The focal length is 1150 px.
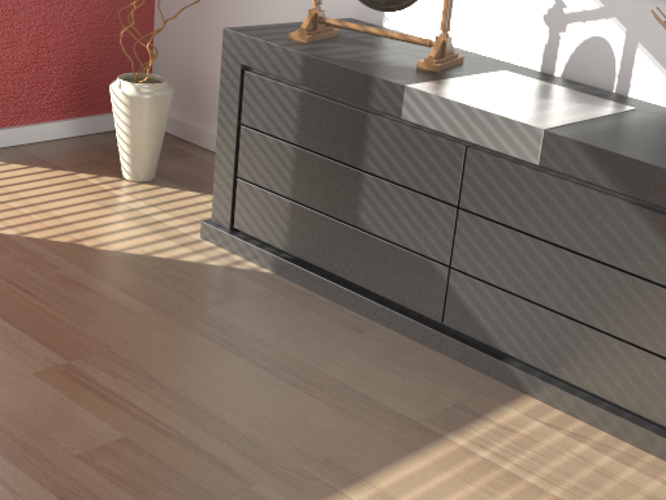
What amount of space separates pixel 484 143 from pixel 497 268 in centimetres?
29

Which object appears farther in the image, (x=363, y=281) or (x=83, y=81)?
(x=83, y=81)

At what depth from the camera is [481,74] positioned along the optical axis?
290 centimetres

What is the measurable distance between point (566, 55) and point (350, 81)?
24.5 inches

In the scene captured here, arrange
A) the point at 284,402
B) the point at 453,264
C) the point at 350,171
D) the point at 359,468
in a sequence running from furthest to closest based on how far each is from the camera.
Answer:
the point at 350,171 → the point at 453,264 → the point at 284,402 → the point at 359,468

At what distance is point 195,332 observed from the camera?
277cm

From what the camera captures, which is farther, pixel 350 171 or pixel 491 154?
pixel 350 171

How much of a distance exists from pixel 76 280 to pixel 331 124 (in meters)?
0.76

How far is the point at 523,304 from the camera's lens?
2598mm

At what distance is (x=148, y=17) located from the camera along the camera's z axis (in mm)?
4188

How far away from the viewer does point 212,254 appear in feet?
10.6

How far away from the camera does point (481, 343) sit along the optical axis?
2736mm

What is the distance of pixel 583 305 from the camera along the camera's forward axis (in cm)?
248

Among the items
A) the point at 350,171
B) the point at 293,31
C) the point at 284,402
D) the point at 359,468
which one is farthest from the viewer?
the point at 293,31

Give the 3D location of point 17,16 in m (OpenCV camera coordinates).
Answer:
(-1.01, -0.76, 3.82)

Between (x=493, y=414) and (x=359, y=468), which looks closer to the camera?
(x=359, y=468)

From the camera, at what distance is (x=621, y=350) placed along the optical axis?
2439 mm

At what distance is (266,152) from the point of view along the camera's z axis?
310cm

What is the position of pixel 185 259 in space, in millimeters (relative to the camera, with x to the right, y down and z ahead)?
(-397, 26, 3178)

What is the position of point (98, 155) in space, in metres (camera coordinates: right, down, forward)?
(-0.78, -0.32, 3.94)

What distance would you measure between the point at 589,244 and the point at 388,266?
1.97 ft

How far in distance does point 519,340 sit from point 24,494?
112 cm

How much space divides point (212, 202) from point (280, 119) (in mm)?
391
